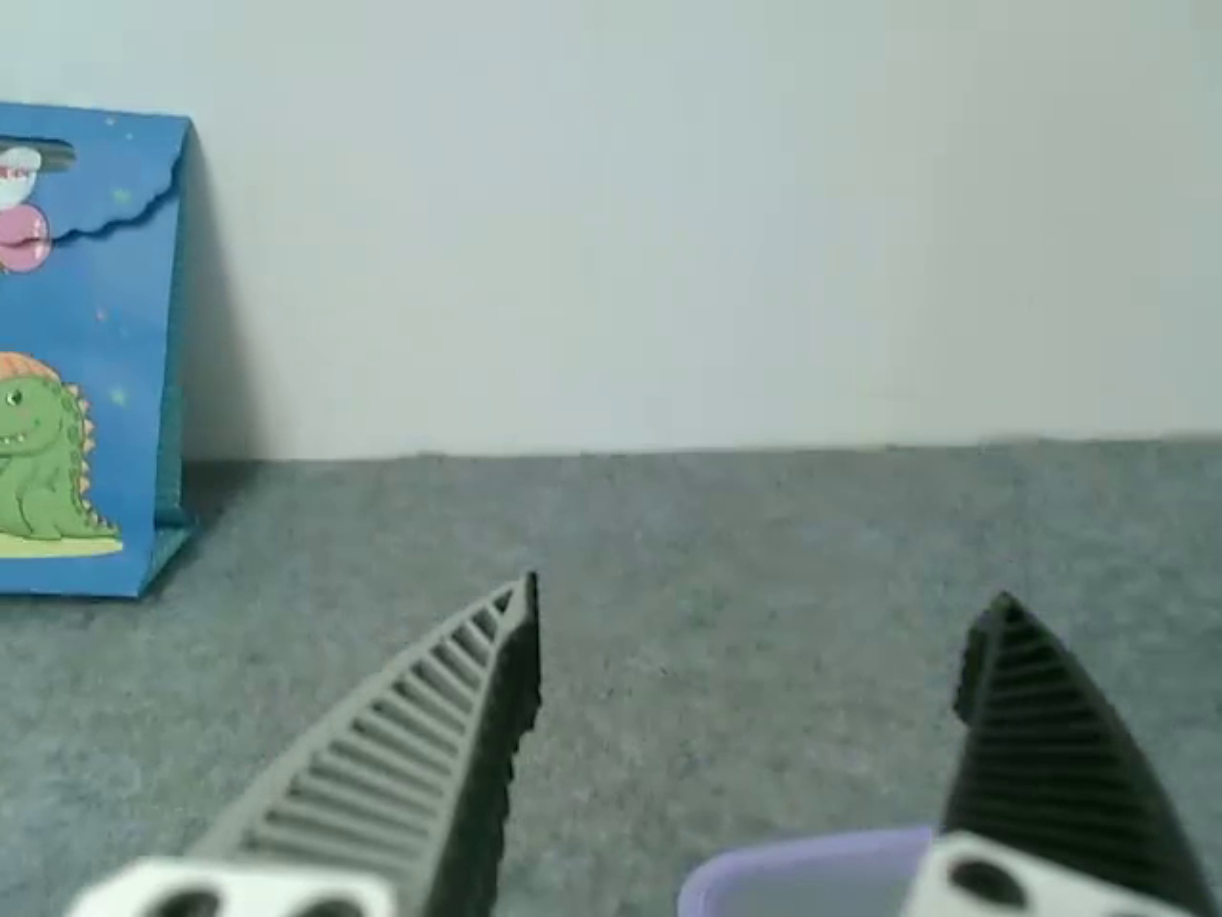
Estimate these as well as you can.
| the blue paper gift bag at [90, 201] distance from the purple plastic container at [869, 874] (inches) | 19.4 |
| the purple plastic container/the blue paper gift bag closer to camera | purple plastic container |
